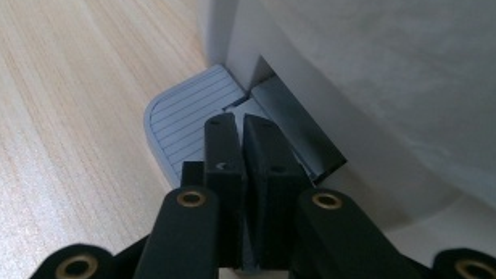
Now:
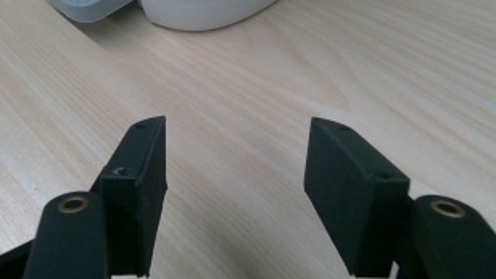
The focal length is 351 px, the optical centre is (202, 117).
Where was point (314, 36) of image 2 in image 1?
out of view
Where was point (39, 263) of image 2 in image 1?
on the gripper
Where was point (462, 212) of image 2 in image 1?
on the gripper
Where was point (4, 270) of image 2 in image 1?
on the gripper
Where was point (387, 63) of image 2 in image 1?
out of view
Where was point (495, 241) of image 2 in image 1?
on the gripper
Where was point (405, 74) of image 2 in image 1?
out of view
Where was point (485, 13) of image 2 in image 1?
out of view
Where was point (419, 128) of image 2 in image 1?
out of view
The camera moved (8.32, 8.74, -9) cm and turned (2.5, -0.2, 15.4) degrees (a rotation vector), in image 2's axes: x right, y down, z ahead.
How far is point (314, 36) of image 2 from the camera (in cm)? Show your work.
Same point in image 1: out of view, so can't triangulate
Depth ~ 19.5 cm
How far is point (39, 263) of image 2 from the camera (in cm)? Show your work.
Same point in image 1: it moves with the camera, so can't triangulate
Depth ~ 5.3 cm
